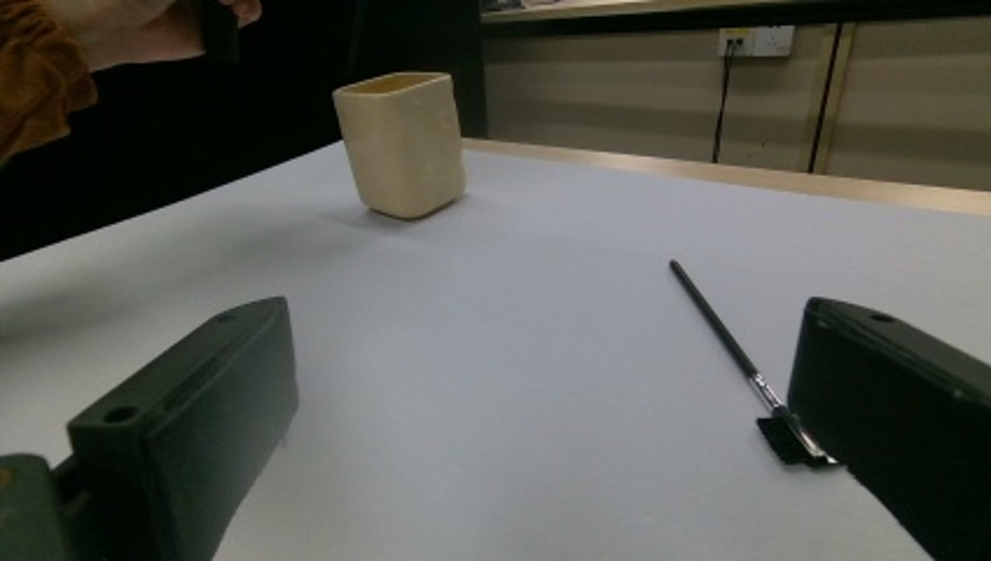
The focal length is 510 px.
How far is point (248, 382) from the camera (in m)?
0.073
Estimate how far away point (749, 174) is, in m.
0.497
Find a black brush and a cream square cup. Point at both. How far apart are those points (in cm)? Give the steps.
Black brush: at (795, 447), depth ≈ 20.0 cm
Cream square cup: at (398, 111), depth ≈ 39.7 cm
Difference in the image plane ≈ 27.8 cm
Depth difference = 39.7 − 20.0 = 19.7 cm
Total distance = √(difference in the image plane² + depth difference²) = √(27.8² + 19.7²) = 34.1 cm
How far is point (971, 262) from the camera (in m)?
0.294
